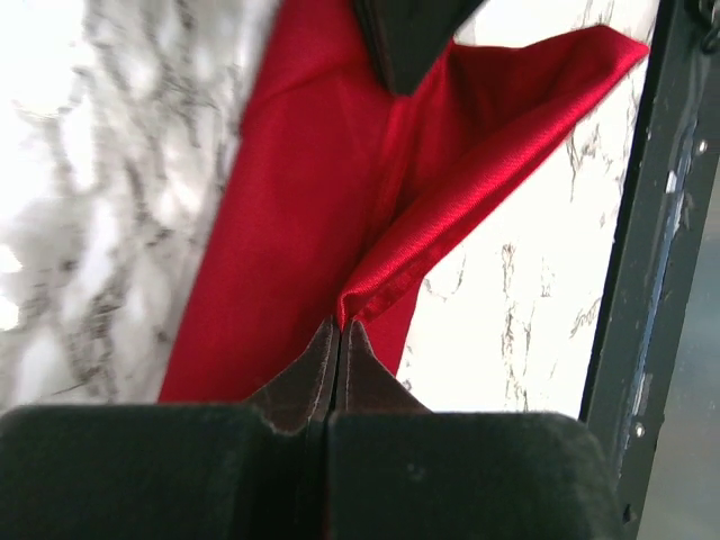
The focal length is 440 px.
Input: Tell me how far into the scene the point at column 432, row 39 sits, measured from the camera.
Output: 15.6 cm
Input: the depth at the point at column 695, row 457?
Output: 45.9 cm
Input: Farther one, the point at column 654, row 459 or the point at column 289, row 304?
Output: the point at column 654, row 459
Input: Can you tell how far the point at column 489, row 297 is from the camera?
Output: 24.3 cm
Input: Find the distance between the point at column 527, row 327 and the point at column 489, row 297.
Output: 4.3 cm
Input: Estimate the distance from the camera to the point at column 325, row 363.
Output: 10.2 cm
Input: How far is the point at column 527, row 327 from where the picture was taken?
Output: 26.7 cm
